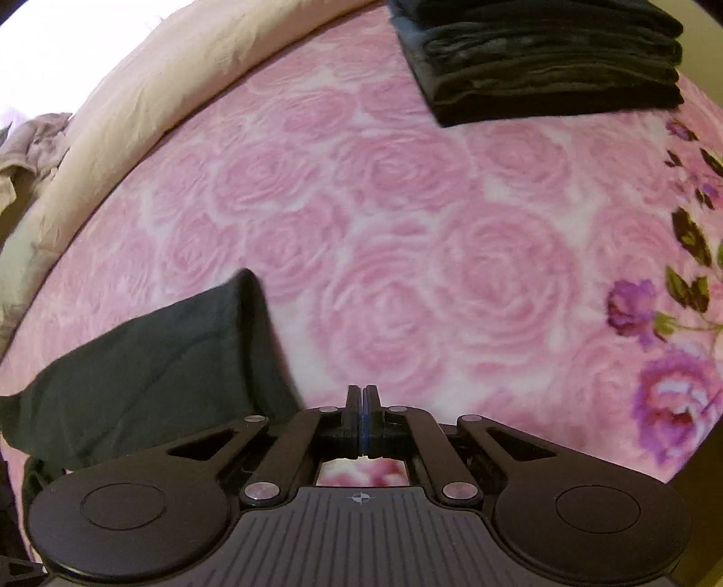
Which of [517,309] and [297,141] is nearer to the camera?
[517,309]

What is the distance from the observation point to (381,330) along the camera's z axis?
25.5cm

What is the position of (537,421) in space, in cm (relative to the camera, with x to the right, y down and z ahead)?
(12.6, 7.7, 20.4)

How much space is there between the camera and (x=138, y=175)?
45.9cm

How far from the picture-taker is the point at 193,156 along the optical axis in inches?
16.36

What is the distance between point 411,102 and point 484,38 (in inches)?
4.65

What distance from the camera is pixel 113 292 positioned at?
385mm

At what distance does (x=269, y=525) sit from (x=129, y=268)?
0.459 m

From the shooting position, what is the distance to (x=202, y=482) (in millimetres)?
56

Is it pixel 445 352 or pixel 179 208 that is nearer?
pixel 445 352

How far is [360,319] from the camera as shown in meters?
0.263

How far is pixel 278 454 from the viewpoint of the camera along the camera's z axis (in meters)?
0.071

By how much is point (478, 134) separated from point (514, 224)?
0.111 meters

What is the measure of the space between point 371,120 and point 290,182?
114 millimetres

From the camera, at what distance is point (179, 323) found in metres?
0.307

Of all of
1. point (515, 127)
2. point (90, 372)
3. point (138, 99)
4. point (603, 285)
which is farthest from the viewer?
point (138, 99)

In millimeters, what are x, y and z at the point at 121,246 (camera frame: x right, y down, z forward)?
(-351, -95, 410)
